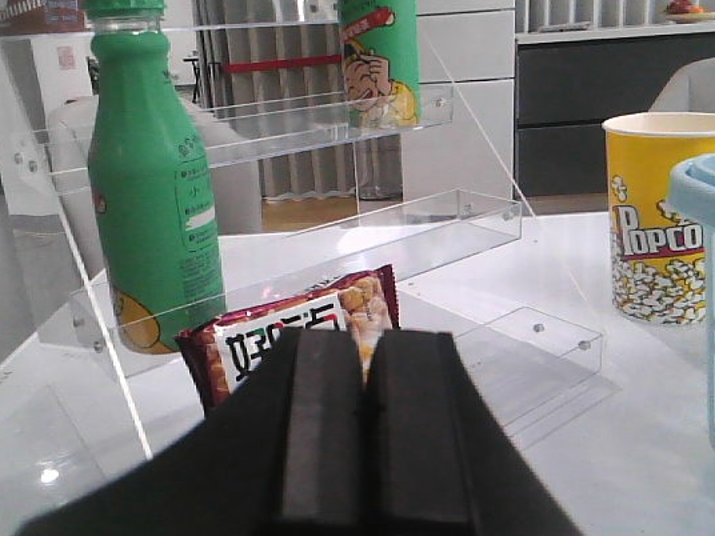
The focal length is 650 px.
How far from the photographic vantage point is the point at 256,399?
0.303 feet

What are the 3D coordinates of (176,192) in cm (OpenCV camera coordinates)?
(-10.0, -4.2, 36.2)

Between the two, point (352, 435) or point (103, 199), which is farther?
point (103, 199)

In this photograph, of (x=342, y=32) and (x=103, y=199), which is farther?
(x=342, y=32)

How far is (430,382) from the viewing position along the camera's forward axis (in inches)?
3.87

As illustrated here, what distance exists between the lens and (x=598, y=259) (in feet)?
2.501

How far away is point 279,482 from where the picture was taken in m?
0.076

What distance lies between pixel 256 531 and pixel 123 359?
1.125 feet

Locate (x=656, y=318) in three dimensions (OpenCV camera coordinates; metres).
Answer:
(0.270, 0.045, 0.592)

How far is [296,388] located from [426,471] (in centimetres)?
2.5

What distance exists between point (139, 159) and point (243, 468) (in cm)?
30.4

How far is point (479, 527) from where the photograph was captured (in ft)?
0.230

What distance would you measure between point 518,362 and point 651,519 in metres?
0.189

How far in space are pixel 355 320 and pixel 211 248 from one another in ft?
0.317

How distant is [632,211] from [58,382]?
51.9 cm

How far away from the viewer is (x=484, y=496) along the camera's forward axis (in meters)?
0.075

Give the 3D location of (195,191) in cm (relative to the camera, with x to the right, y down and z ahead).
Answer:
(-9.2, -4.3, 37.0)

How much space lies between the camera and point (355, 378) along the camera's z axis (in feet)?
0.338

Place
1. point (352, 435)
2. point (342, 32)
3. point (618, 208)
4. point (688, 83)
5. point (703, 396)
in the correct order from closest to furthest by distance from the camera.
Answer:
1. point (352, 435)
2. point (703, 396)
3. point (342, 32)
4. point (618, 208)
5. point (688, 83)

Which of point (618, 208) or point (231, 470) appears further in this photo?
point (618, 208)

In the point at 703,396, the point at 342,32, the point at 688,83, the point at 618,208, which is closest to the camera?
the point at 703,396

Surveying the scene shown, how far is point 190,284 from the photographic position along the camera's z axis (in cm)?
38.0

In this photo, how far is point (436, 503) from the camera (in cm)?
7.3
